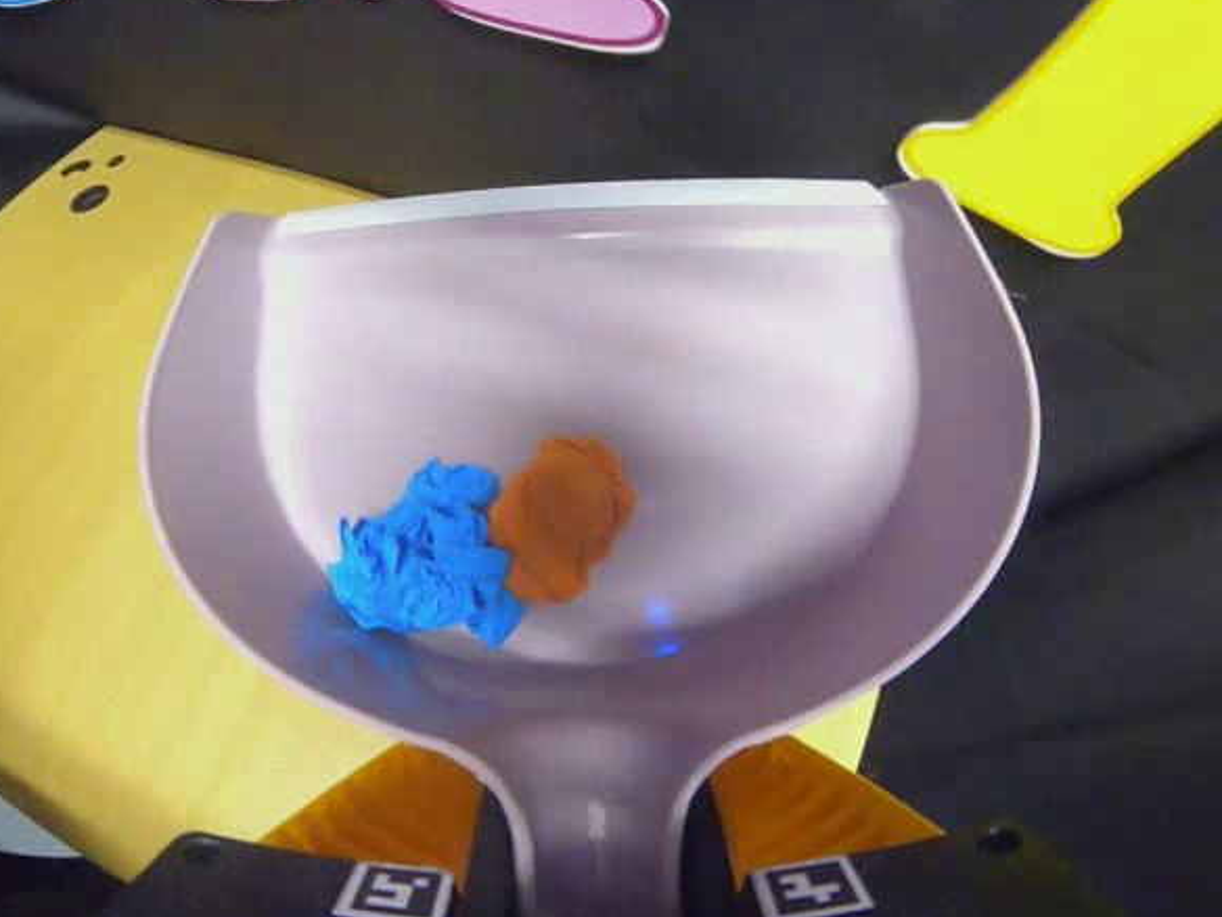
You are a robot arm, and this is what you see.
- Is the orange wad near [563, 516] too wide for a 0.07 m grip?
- No.
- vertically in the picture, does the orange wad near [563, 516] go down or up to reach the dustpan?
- Up.
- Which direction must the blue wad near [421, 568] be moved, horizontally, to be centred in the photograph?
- Right.
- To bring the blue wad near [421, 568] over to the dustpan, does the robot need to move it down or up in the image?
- Up.
